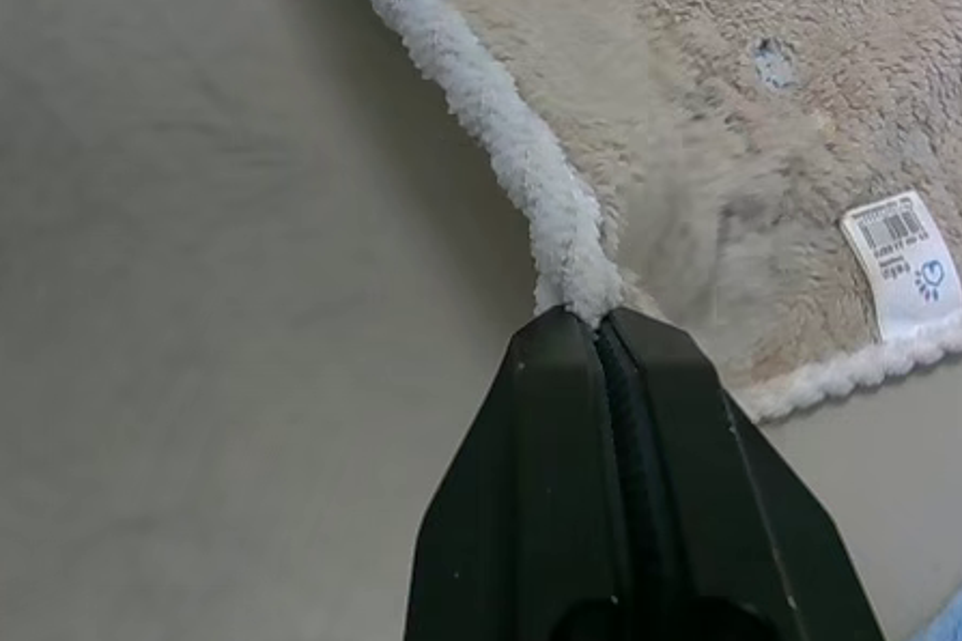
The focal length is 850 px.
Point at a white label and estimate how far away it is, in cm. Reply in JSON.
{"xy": [902, 263], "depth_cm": 16.9}
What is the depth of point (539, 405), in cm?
7.2
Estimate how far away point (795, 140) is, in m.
0.160
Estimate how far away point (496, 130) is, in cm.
10.3
